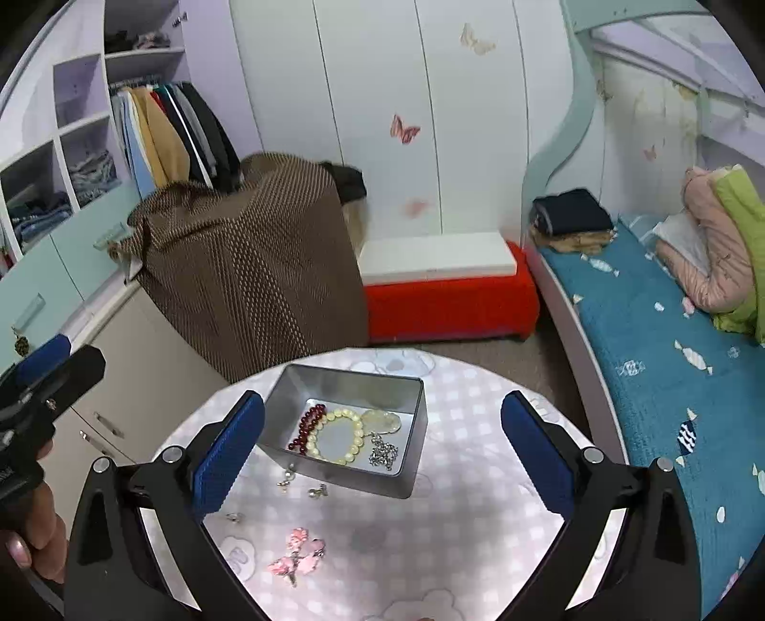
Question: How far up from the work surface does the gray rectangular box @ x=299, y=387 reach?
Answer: roughly 6.6 centimeters

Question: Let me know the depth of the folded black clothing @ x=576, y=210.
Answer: roughly 89.8 centimeters

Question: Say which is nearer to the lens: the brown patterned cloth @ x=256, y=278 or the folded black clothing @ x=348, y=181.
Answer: the brown patterned cloth

